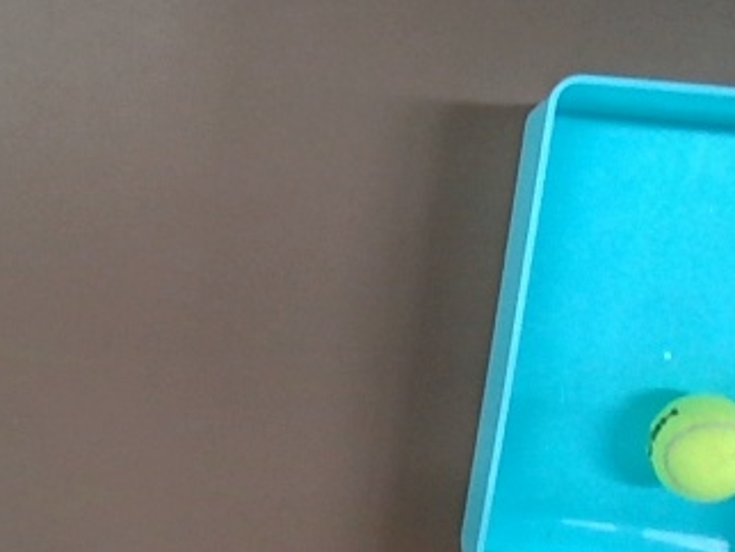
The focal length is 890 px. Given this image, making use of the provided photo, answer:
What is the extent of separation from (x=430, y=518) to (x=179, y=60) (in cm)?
34.7

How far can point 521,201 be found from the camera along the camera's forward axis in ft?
1.805

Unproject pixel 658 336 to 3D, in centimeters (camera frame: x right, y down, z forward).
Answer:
(18.7, 4.1, 59.9)

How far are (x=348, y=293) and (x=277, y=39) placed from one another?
16.5cm

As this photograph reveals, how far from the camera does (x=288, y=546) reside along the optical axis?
0.605 m

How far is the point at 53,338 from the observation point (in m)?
0.579

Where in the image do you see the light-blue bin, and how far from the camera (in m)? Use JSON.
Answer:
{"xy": [505, 361], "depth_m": 0.519}

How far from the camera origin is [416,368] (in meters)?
0.592

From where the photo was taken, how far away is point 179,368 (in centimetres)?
58.5

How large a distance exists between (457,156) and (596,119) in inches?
3.40

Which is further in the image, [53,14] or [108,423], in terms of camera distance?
[108,423]

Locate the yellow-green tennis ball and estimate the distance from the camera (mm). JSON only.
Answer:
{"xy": [706, 448], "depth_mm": 550}

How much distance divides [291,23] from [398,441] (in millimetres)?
278

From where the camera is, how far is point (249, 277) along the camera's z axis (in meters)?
0.579

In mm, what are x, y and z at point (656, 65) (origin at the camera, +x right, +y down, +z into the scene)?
(171, -125, 570)

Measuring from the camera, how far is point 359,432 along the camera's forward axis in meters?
0.596

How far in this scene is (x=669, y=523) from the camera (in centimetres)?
61.8

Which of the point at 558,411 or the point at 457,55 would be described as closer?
the point at 457,55
